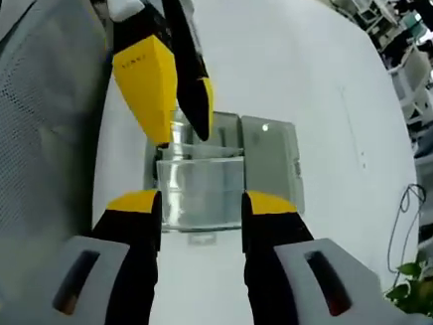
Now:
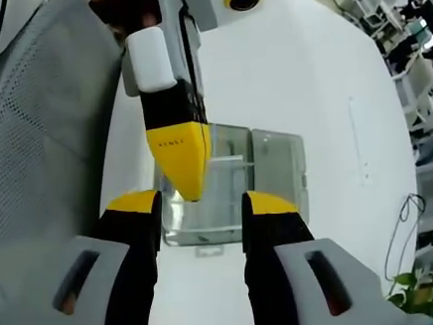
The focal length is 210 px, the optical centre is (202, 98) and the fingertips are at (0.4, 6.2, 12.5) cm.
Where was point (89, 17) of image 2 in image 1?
[83, 12]
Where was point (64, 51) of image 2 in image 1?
[58, 46]
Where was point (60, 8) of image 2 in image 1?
[54, 3]
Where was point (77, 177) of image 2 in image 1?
[72, 170]
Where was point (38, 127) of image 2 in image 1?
[34, 117]
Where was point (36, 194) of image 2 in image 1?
[31, 184]
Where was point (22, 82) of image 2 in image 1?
[19, 73]
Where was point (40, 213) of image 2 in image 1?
[34, 204]
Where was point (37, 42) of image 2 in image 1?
[32, 34]
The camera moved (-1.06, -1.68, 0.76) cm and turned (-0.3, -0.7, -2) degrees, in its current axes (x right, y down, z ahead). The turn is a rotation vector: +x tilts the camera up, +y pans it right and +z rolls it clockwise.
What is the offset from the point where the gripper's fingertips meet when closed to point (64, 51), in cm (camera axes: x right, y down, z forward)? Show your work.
In image 1: (58, 46)
Lens distortion: too large to triangulate
Estimated depth ≈ 20.7 cm
Right of the camera ≈ -16.5 cm
Down from the camera ≈ -5.7 cm
Offset = (right, down, depth) - fingertips = (-16.5, -5.7, 20.7) - (0.4, 6.2, 12.5) = (-16.9, -11.9, 8.2) cm
Would closing now pinch that exact spot? no
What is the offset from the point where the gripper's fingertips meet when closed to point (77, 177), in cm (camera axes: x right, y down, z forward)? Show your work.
In image 1: (72, 170)
Lens distortion: too large to triangulate
Estimated depth ≈ 22.6 cm
Right of the camera ≈ -16.3 cm
Down from the camera ≈ 10.3 cm
Offset = (right, down, depth) - fingertips = (-16.3, 10.3, 22.6) - (0.4, 6.2, 12.5) = (-16.7, 4.1, 10.1) cm
Would closing now pinch that exact spot? no
